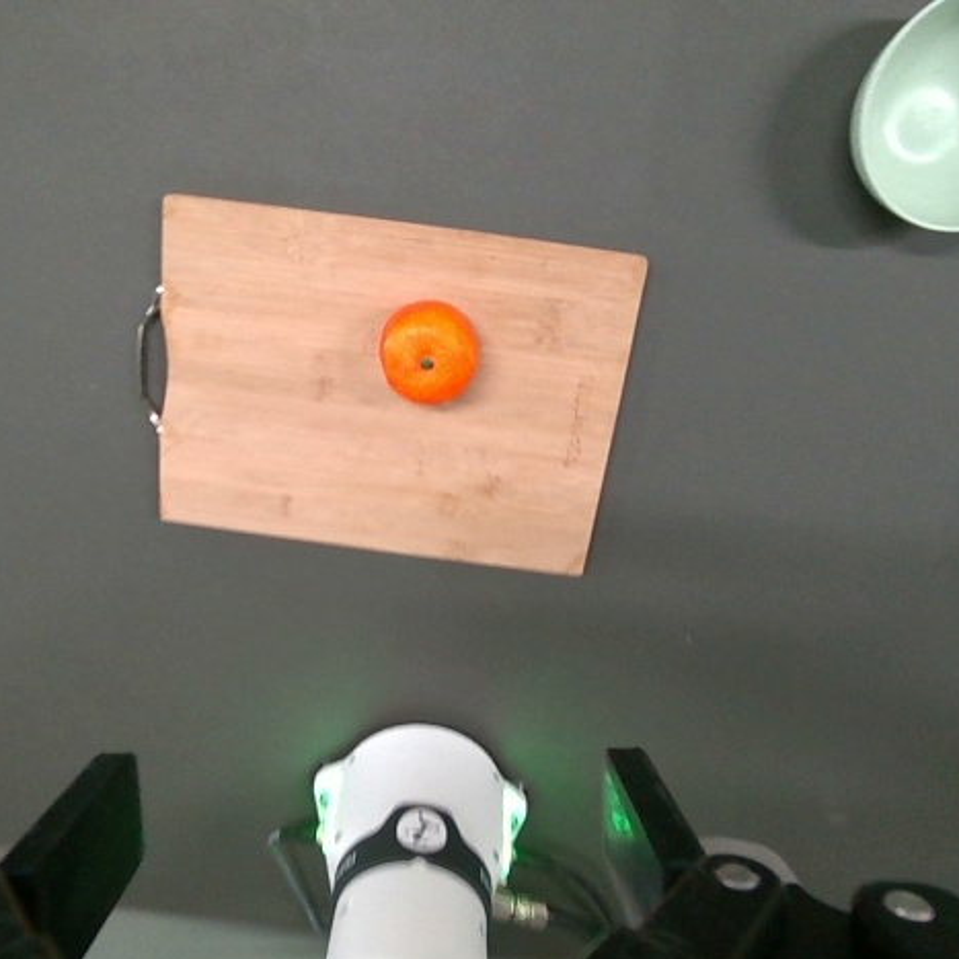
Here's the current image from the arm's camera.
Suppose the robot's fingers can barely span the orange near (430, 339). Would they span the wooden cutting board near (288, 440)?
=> no
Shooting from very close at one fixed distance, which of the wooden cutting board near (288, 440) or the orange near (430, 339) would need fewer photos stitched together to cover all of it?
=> the orange
